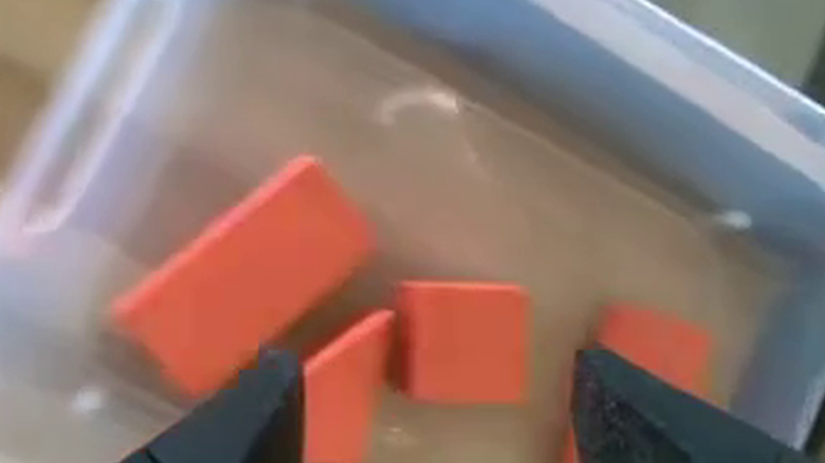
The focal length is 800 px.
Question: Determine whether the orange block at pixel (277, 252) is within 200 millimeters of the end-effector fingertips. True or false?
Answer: true

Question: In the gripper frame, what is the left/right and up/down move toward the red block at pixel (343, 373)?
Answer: left: 1.8 centimeters, down: 4.5 centimeters

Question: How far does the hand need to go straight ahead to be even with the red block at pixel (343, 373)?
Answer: 8.0 centimeters

